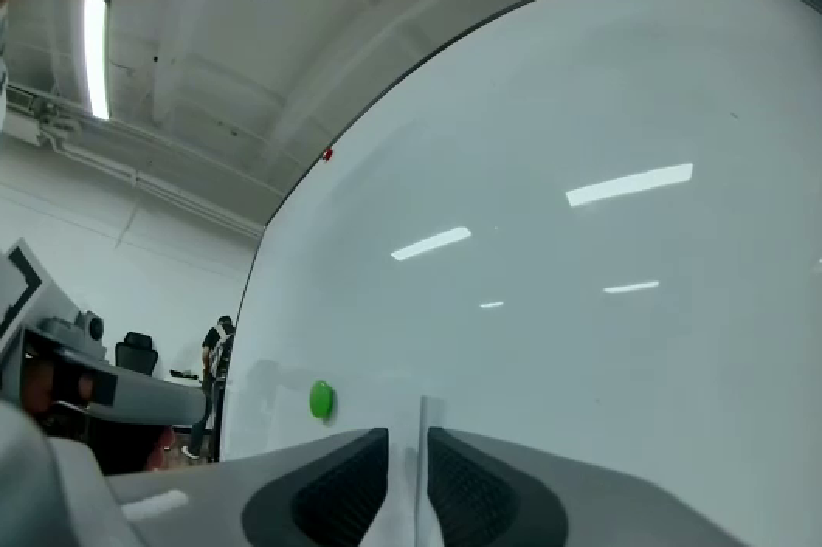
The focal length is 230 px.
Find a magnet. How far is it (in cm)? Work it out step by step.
Position in the image: (320, 400)
Edges: (322, 381), (322, 422)
Size in the image = 422 - 381 = 41 px
Real size ≈ 3.1 cm
Depth = focal length * real size / size in the image = 230 * 3.1 / 41 = 17.4 cm
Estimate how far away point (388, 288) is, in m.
0.154
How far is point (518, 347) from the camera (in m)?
0.088
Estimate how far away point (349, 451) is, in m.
0.078
